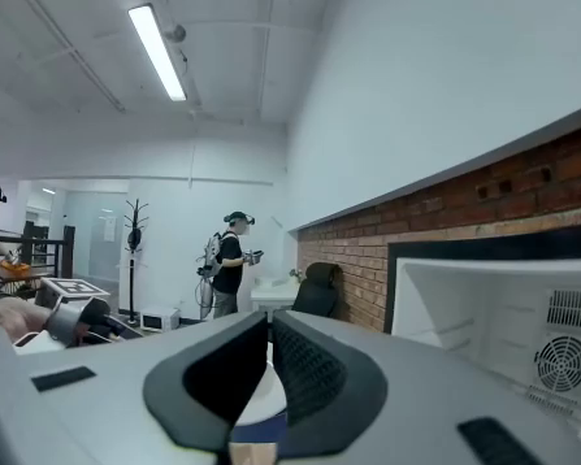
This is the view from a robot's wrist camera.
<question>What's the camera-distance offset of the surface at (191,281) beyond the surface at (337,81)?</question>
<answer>5.0 feet.</answer>
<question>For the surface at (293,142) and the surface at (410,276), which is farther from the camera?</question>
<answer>The surface at (293,142).</answer>
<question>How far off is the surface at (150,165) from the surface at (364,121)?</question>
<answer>10.2 feet.</answer>
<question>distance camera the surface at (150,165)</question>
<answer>8.2 feet.</answer>
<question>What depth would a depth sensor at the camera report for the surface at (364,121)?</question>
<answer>2.6 feet.</answer>
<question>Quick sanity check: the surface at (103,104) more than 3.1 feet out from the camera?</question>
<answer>Yes.</answer>
